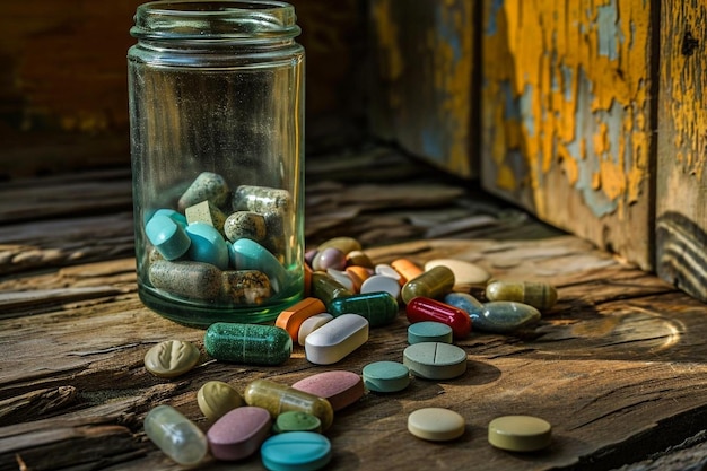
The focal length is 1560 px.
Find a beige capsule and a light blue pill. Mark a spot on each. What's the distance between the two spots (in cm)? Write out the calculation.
Beige capsule: at (523, 293), depth ≈ 42.3 cm
Light blue pill: at (259, 261), depth ≈ 40.8 cm
Difference across the image ≈ 7.1 cm
Depth difference = 42.3 − 40.8 = 1.5 cm
Distance = √(difference across the image² + depth difference²) = √(7.1² + 1.5²) = 7.3 cm
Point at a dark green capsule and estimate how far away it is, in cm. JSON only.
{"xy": [247, 343], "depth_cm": 38.6}
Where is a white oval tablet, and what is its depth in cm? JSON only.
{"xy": [461, 271], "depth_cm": 44.4}
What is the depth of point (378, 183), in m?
0.556
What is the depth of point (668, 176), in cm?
43.6
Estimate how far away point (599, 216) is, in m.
0.470
